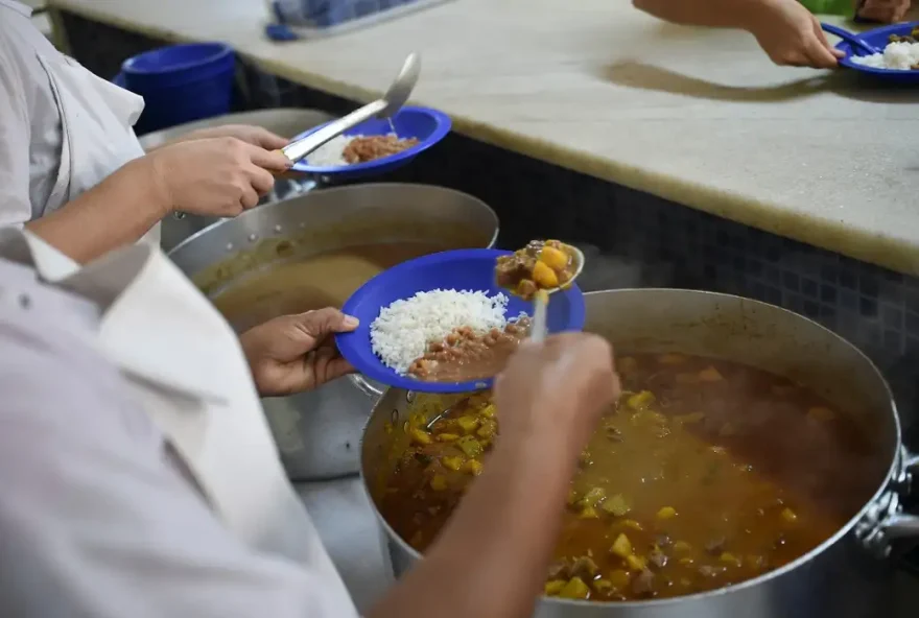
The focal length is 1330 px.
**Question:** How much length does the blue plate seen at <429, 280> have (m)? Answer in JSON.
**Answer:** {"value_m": 0.23}

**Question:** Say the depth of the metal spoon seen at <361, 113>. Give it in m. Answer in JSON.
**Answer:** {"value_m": 1.38}

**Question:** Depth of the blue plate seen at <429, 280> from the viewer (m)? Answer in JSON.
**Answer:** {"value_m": 1.25}

